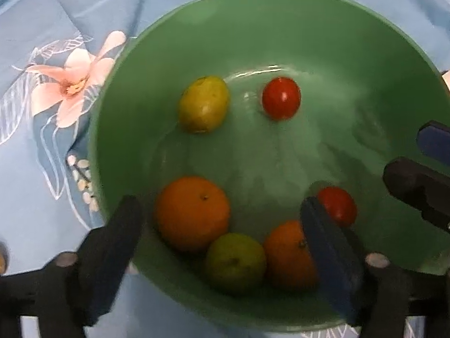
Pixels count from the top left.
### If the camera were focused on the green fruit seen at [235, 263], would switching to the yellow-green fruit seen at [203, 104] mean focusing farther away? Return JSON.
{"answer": "yes"}

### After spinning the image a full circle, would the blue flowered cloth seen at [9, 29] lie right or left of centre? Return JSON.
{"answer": "left"}

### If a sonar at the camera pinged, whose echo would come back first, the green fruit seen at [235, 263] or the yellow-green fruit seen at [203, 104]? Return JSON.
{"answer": "the green fruit"}

